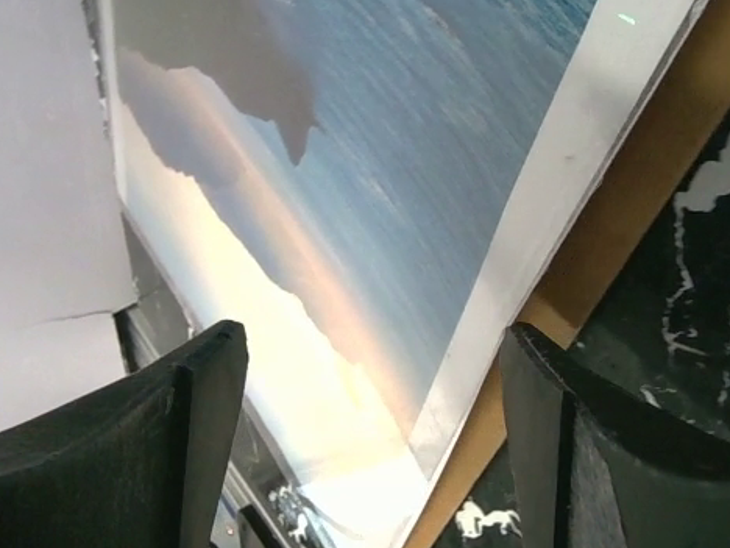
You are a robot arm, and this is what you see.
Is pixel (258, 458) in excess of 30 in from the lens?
No.
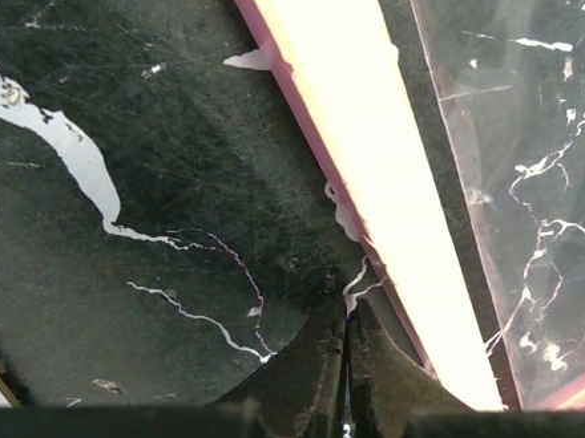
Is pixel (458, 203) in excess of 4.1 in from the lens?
Yes.
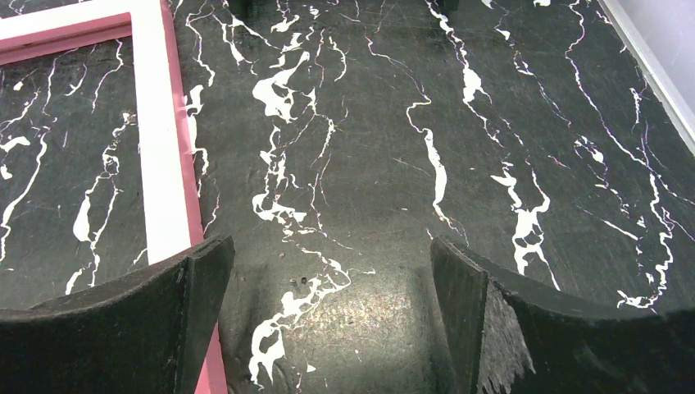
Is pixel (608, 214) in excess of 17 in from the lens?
No.
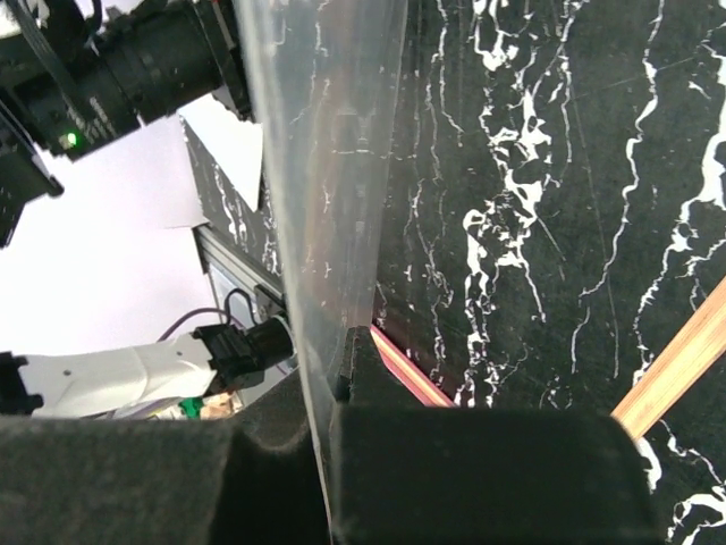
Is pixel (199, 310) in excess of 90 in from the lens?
No.
